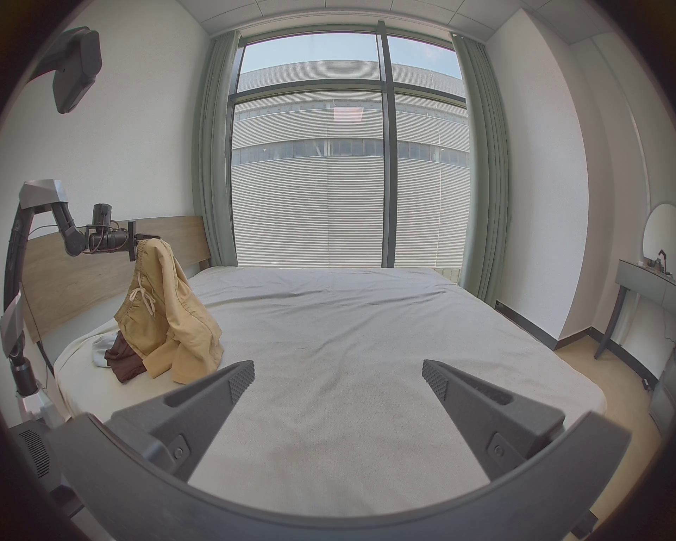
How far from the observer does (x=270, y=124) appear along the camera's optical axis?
1.315 metres

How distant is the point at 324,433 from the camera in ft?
0.925

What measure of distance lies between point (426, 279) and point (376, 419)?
105.2 centimetres

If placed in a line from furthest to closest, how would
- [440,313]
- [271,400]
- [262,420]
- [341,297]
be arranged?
[341,297] → [440,313] → [271,400] → [262,420]

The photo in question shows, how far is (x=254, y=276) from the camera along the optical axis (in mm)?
1258

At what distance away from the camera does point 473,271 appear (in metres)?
1.374

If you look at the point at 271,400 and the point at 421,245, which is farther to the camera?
the point at 421,245

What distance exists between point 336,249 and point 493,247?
1.421 metres

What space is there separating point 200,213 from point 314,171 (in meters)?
1.074

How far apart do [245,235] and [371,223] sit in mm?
1149

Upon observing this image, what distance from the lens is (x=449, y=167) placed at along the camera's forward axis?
4.286 ft

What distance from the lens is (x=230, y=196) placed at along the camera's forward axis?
1.420 metres

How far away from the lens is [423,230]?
144.5 centimetres

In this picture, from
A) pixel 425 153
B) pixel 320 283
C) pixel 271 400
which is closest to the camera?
pixel 271 400

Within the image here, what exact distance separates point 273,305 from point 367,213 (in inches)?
43.95

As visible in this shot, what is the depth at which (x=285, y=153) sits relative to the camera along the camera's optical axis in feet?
4.558

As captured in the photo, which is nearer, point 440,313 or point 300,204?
point 440,313

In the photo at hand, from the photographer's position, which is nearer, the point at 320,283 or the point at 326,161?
the point at 320,283

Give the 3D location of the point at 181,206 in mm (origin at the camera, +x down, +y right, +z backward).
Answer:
(-535, -1303, -1179)

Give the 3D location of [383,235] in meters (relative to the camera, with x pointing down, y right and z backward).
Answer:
(-0.312, 0.408, -1.550)

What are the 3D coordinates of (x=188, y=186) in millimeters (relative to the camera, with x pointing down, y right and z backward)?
(-746, -1310, -1238)

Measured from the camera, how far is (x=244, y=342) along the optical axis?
553 mm

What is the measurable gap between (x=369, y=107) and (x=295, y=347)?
6.267 feet
